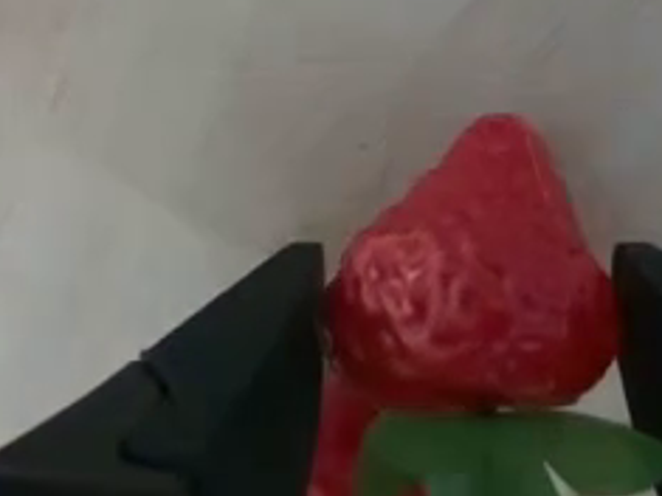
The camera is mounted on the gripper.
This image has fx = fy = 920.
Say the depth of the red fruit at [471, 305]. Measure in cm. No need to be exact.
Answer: 9 centimetres.
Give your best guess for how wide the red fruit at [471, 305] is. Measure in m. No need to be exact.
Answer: Around 0.03 metres across.
